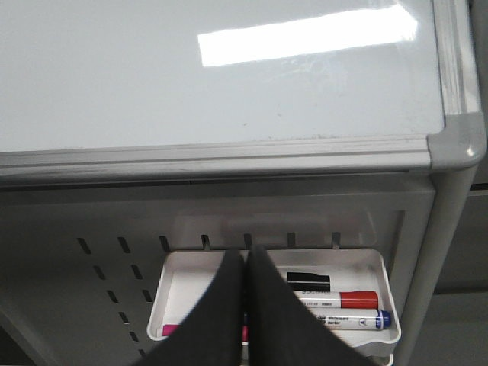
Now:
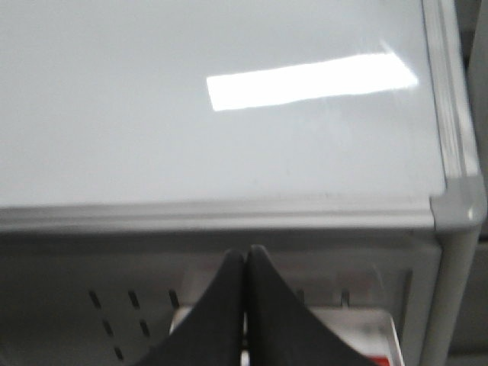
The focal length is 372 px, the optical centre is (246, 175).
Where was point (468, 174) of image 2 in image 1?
[468, 111]
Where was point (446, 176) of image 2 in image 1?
[445, 115]
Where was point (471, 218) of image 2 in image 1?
[469, 155]
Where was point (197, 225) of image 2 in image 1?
[183, 169]
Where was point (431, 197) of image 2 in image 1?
[429, 135]
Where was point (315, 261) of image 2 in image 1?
[306, 205]
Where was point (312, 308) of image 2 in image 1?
[302, 250]
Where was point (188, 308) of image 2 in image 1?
[180, 252]
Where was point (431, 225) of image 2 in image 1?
[428, 163]
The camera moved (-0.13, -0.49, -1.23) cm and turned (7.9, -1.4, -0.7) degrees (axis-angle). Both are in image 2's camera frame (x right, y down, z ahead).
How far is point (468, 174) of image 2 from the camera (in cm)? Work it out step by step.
In image 1: (468, 111)
Lens distortion: small
Without the rotation = (468, 111) rotated by (-7.9, 1.4, 0.7) degrees = (478, 165)
Shift in x = 478 - 468 = 10 px
Pixels from centre = 478 - 246 = 232 px
Depth = (focal length × move right - pixels from centre × move ahead) / shift = (372 × (-0.13) - 232 × (-1.23)) / 10 = (-48.36 - (-285.36)) / 10 = 237 / 10 = 23.7 cm
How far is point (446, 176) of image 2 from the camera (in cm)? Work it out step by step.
In image 1: (445, 115)
Lens distortion: small
Without the rotation = (445, 115) rotated by (-7.9, 1.4, 0.7) degrees = (455, 169)
Shift in x = 455 - 446 = 9 px, too small to triangulate
Depth ≈ 23.1 cm
